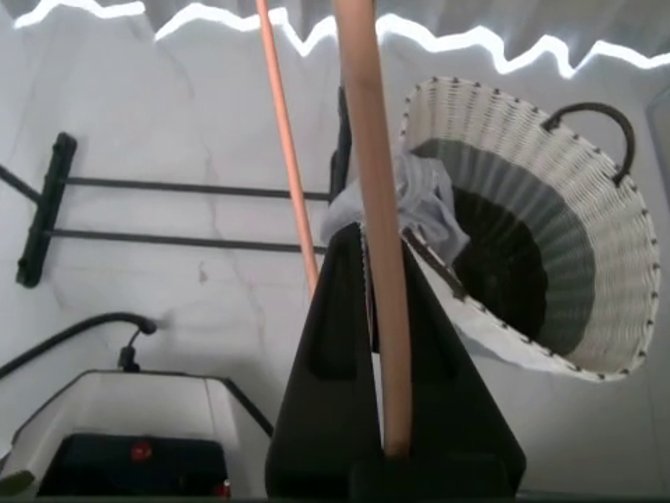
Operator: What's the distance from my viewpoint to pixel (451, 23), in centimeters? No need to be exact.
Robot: Approximately 129 centimeters
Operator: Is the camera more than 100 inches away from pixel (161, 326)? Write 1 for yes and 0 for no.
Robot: 0
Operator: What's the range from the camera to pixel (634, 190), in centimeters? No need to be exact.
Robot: Approximately 67 centimeters
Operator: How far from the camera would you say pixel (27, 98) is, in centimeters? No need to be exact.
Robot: Approximately 123 centimeters
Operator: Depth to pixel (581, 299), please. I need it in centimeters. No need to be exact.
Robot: Approximately 81 centimeters
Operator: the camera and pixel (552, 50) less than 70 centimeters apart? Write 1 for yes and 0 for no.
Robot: 0
